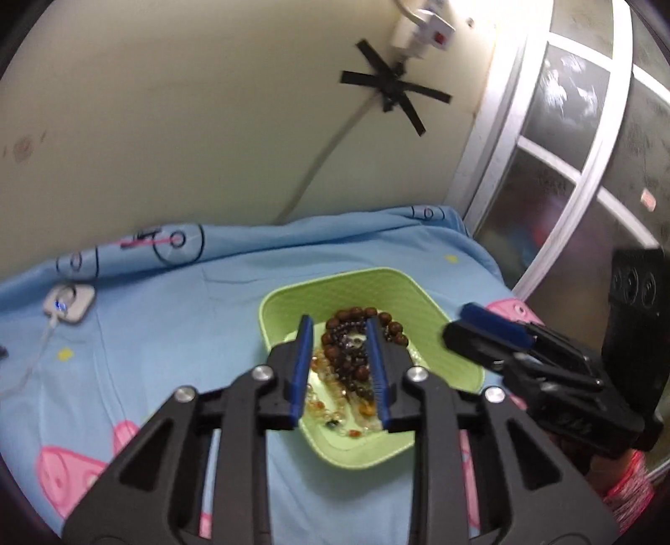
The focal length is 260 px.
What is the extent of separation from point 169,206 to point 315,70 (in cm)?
24.5

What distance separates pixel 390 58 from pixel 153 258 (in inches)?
16.12

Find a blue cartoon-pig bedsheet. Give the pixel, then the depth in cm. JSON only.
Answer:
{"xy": [168, 327], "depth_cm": 22.8}

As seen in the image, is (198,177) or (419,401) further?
(198,177)

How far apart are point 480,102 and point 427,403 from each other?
0.579 metres

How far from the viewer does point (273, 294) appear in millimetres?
233

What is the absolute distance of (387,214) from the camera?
436 millimetres

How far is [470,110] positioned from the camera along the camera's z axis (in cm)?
40.8

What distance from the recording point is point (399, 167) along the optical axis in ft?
1.392

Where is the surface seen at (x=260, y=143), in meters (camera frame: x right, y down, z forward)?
(-0.095, -0.149, 0.282)

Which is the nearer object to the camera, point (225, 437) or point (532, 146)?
point (225, 437)

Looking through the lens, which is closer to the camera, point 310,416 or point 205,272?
point 310,416

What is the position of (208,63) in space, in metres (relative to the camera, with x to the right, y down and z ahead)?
(-0.135, -0.211, 0.183)

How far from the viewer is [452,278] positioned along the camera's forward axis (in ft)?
1.287

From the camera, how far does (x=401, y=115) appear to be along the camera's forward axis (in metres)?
0.352

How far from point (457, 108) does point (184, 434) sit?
1.819 feet

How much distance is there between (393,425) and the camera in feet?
0.211

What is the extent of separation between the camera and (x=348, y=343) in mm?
247
